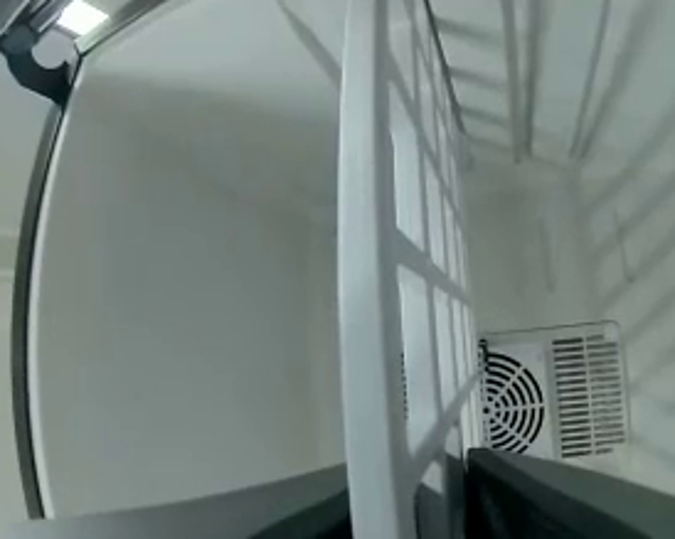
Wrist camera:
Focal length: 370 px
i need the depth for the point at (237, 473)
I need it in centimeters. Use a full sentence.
The point at (237, 473) sits 21.9 cm from the camera.
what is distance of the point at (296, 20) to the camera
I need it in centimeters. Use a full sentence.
From where the picture was taken, the point at (296, 20) is about 13.8 cm away.
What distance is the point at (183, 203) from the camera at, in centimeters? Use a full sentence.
Relative to the camera, the point at (183, 203) sits at a depth of 21.6 cm.
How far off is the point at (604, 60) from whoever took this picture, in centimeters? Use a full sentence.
The z-distance from the camera to the point at (604, 60) is 13.1 cm.
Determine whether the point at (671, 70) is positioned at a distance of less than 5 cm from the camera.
no
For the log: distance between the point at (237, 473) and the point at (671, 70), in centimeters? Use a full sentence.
The actual distance between the point at (237, 473) and the point at (671, 70) is close to 33.4 cm.
